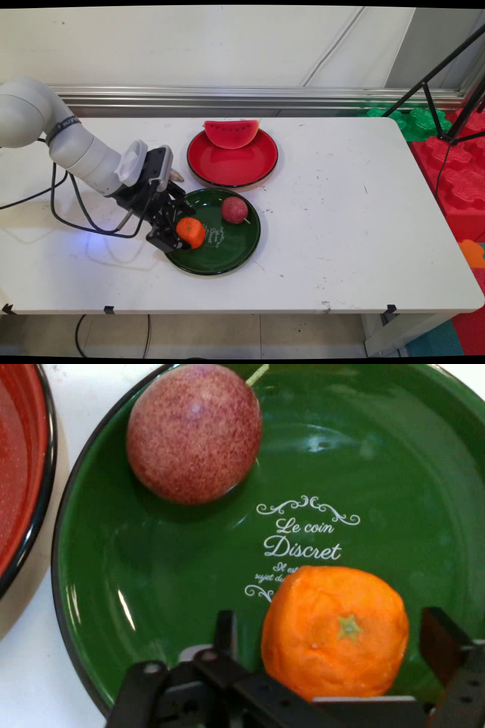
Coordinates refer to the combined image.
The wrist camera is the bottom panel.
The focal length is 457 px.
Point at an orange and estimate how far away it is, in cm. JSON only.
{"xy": [335, 630], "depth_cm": 17.6}
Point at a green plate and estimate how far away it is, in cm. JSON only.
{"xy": [394, 463], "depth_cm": 24.3}
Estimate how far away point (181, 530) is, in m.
0.24
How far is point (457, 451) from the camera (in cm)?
23.2
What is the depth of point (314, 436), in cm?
25.0
